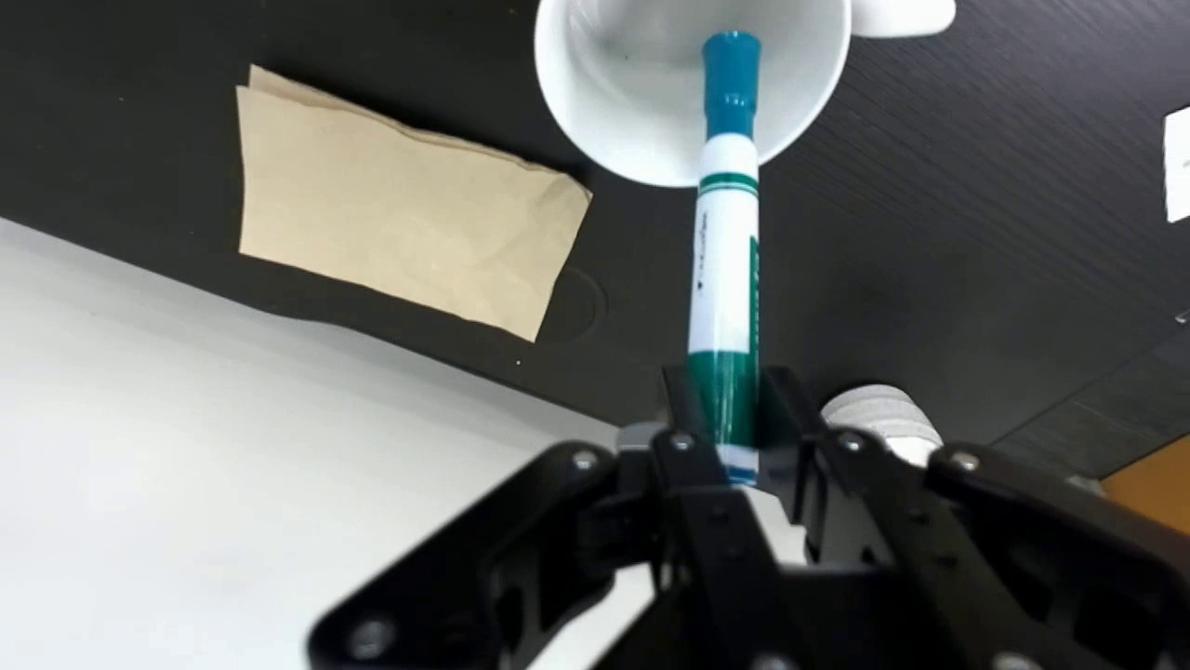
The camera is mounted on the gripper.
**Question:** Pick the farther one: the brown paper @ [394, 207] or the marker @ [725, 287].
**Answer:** Looks like the brown paper.

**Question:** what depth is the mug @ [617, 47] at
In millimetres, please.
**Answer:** Estimated at 277 mm.

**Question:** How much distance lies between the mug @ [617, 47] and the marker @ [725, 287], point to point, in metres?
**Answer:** About 0.15 m.

